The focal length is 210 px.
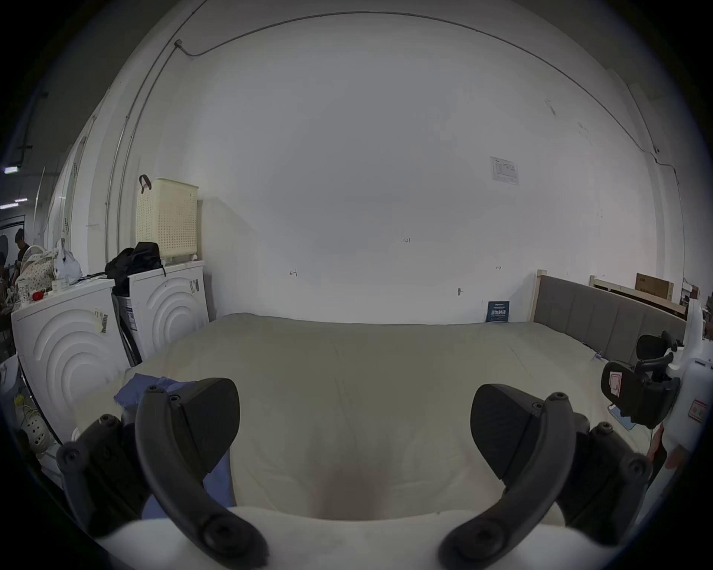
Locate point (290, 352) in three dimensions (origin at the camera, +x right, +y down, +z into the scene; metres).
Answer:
(-0.259, 0.260, 0.773)

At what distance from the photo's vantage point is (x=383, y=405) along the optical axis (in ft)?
1.65

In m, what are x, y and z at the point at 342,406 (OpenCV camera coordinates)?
(-0.039, 0.317, 0.497)

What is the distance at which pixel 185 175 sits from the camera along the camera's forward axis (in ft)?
3.53

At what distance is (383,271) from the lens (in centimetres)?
114.6

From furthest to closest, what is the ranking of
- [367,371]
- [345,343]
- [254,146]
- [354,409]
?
[254,146], [345,343], [367,371], [354,409]

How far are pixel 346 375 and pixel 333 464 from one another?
1.083 feet

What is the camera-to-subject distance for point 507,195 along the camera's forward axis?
3.340 ft

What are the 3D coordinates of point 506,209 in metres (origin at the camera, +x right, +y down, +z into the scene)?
(0.927, -0.475, 1.036)

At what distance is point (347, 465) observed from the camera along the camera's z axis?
316 millimetres

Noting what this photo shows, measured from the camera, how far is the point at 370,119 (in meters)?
0.98

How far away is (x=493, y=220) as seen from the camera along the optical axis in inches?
41.67

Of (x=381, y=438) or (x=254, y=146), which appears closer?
(x=381, y=438)

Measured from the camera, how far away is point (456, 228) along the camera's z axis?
3.552 feet

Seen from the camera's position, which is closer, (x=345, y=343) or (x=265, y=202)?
(x=345, y=343)

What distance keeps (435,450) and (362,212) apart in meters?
1.07

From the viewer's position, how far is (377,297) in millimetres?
1173

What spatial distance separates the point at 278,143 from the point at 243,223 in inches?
21.20

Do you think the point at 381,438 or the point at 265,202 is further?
the point at 265,202

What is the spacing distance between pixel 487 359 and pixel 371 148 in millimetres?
1191

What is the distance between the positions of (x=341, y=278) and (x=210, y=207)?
1015 mm

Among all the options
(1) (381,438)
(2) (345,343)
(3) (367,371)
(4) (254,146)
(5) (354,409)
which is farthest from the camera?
(4) (254,146)

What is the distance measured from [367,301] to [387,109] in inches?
46.04
